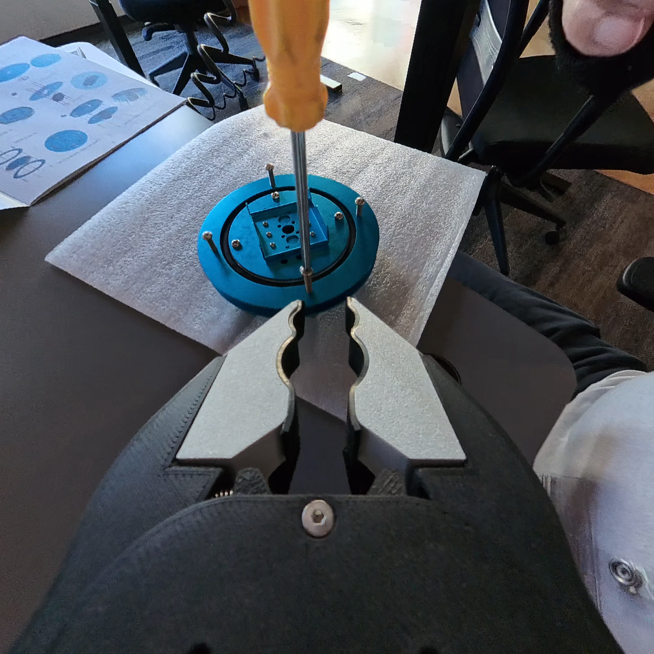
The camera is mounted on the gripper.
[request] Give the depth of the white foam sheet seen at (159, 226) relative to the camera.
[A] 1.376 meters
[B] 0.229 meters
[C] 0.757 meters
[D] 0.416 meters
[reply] [B]
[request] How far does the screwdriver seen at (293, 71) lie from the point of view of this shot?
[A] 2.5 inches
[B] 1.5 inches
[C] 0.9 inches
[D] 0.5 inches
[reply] [A]
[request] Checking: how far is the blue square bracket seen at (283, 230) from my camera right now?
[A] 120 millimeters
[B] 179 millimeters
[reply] [B]
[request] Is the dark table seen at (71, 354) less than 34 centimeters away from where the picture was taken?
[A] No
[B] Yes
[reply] [B]
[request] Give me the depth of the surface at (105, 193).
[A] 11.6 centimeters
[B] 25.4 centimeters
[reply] [B]
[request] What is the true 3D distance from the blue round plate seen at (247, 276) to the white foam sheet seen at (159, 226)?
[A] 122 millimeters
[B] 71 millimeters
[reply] [A]
